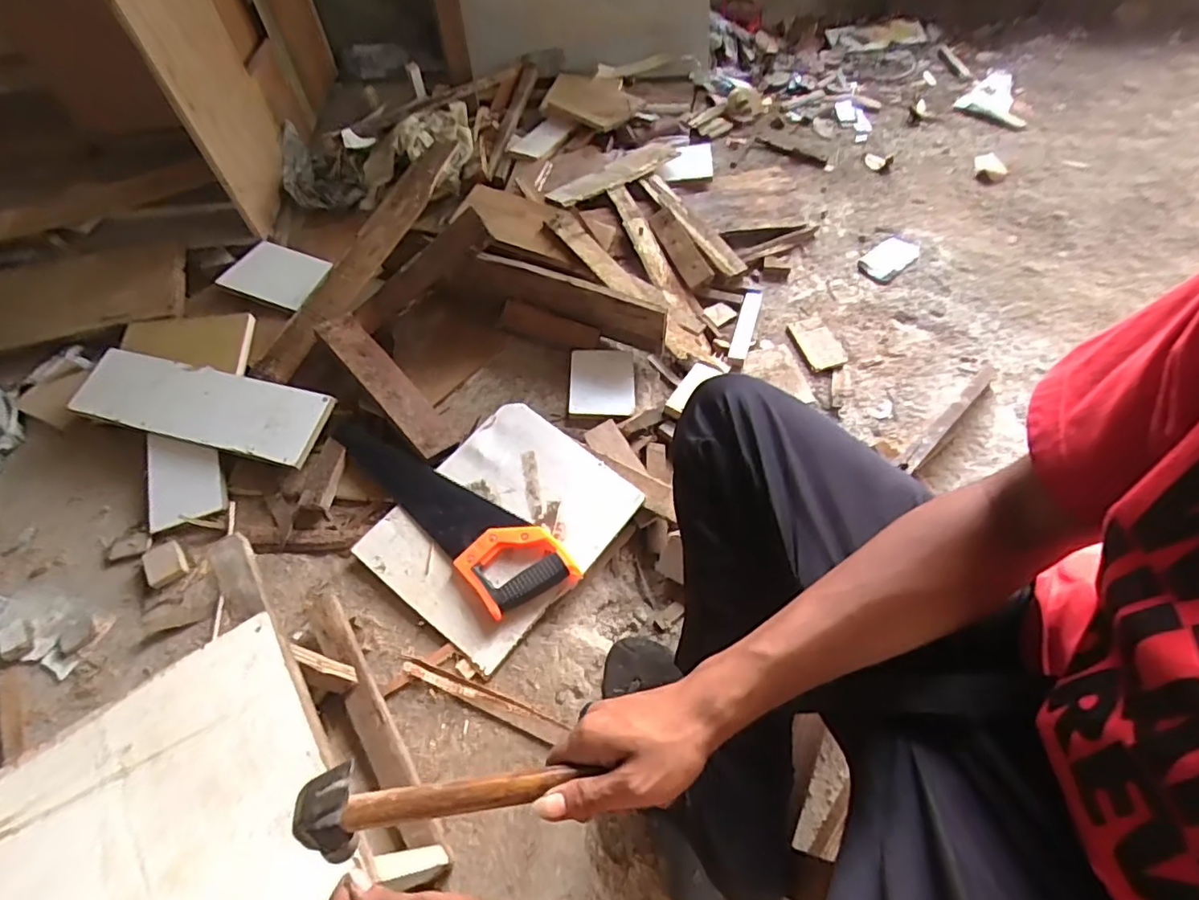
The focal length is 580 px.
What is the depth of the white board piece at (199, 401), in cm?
88.8
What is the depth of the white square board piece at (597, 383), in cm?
92.2
